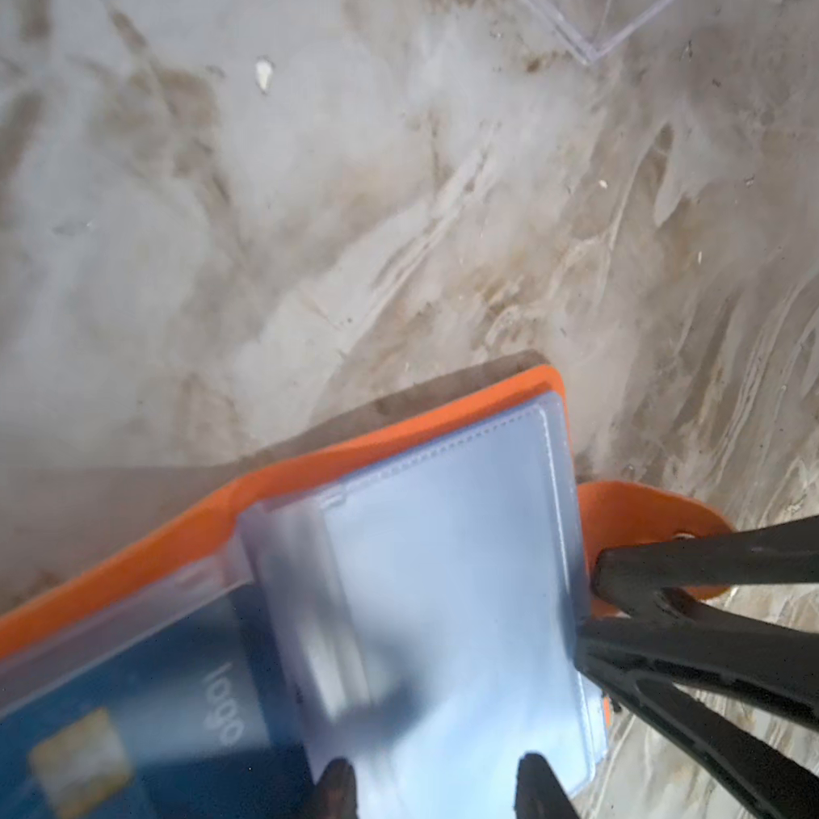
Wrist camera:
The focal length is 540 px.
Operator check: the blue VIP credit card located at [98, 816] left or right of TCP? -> left
